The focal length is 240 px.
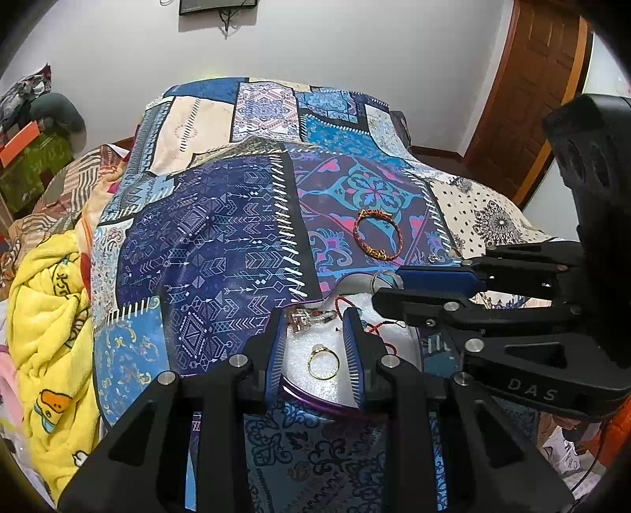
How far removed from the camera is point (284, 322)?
0.111 metres

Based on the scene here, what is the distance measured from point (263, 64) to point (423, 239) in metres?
1.341

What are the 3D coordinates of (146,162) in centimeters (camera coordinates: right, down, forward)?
(-32.7, -17.7, 35.8)

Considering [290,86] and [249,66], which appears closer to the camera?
[290,86]

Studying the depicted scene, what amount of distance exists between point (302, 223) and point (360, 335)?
0.514 feet

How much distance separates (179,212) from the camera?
21.7cm

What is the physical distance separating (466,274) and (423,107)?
1.917 m

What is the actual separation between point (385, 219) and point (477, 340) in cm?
20.2

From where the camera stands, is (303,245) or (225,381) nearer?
(225,381)

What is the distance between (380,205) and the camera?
26.9cm

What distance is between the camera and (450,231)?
291 millimetres

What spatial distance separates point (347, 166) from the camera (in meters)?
0.296

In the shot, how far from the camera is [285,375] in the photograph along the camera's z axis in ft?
0.399

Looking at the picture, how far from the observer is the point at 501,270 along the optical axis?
0.358 feet

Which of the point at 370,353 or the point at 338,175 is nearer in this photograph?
the point at 370,353

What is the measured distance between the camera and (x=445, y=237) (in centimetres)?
28.2

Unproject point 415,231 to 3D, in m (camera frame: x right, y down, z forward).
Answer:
(0.117, -0.027, 0.268)

